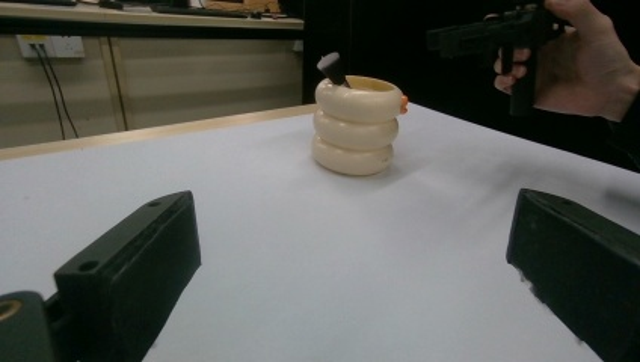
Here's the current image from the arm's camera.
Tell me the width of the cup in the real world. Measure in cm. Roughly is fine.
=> 9 cm.
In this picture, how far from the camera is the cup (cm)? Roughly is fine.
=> 34 cm.
